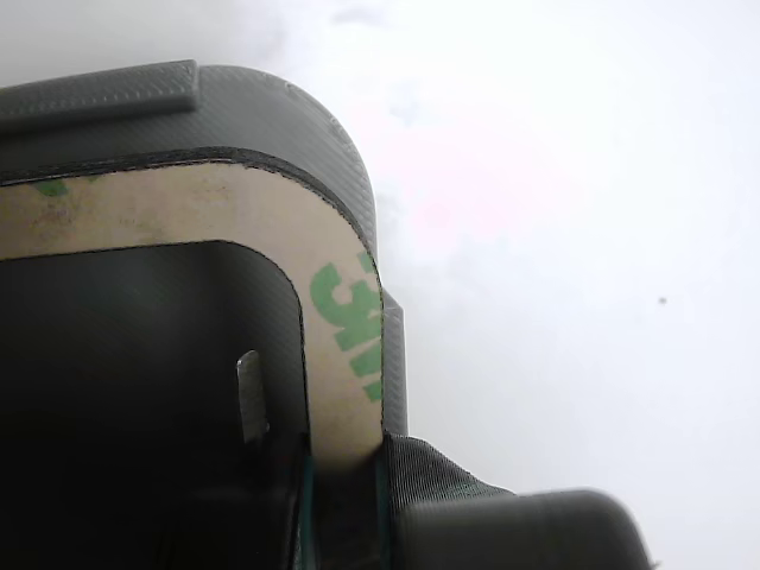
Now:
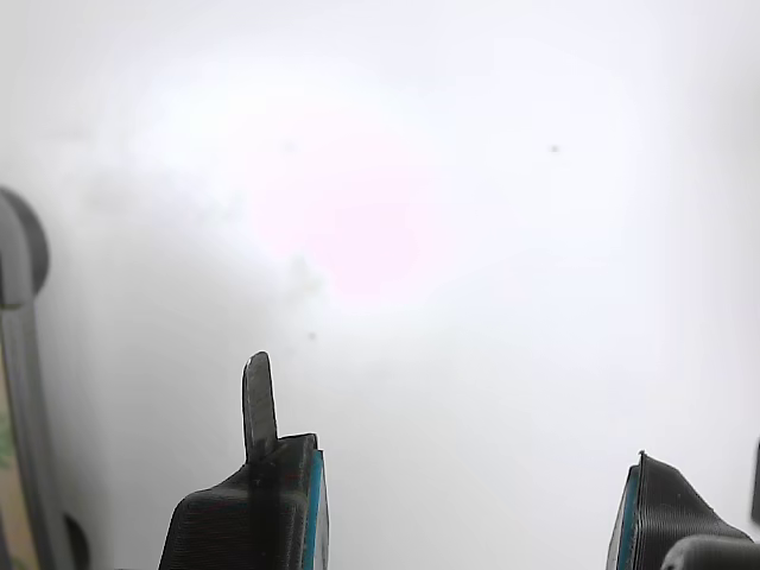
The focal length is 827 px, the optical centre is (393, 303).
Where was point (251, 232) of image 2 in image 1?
[605, 154]
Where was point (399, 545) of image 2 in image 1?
[701, 523]
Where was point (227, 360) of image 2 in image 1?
[563, 316]
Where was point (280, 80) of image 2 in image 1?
out of view
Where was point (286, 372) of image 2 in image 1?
[628, 331]
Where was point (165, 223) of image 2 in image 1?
[501, 135]
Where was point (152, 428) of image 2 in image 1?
[459, 405]
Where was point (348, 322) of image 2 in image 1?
[698, 271]
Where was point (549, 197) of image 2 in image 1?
out of view
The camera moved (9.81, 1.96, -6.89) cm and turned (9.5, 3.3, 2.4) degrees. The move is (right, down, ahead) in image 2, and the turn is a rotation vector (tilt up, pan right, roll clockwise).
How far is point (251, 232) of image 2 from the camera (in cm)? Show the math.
Same point in image 1: (605, 154)
Lens distortion: too large to triangulate
Depth by eye: about 29.8 cm
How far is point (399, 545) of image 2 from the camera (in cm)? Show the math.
Same point in image 1: (701, 523)
Lens distortion: too large to triangulate
Depth by eye: about 32.6 cm
